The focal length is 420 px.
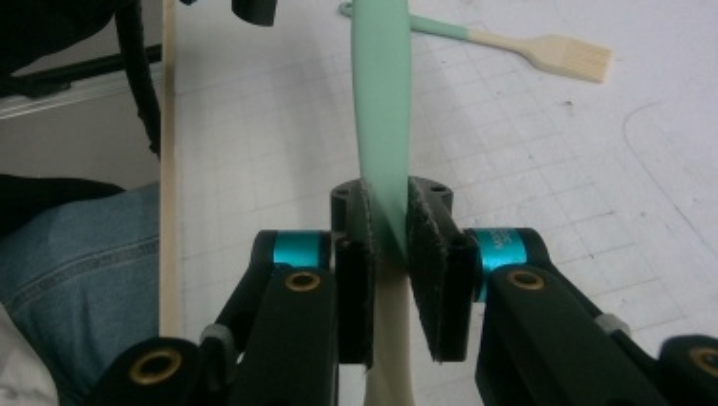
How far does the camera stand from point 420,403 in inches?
7.42

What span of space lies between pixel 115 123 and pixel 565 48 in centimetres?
128.5

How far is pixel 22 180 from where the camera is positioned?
1.085 feet

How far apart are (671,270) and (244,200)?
0.232 m

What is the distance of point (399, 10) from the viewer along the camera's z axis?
0.108 meters

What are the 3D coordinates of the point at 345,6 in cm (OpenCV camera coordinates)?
(-1.1, -16.3, 34.1)

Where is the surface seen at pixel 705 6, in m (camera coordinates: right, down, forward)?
(0.252, -0.143, 0.309)

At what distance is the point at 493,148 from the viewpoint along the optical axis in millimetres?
258

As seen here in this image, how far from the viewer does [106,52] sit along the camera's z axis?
1.346m

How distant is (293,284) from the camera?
0.066 m

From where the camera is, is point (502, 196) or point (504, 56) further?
point (504, 56)

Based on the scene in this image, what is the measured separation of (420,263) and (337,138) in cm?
19.6

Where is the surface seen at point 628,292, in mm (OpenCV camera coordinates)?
(132, 43, 207)

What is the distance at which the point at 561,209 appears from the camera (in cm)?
23.3

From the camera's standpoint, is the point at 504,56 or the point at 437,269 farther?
the point at 504,56

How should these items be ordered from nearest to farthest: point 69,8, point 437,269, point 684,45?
point 437,269, point 69,8, point 684,45

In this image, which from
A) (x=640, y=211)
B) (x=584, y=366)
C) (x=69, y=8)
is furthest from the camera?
(x=69, y=8)

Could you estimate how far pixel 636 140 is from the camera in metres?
0.252

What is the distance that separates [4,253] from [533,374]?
1.295 ft

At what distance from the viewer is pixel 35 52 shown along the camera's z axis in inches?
10.37

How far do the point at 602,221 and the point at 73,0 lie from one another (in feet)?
1.106

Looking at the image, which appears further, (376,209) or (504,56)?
(504,56)

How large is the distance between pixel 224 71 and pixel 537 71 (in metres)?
0.229
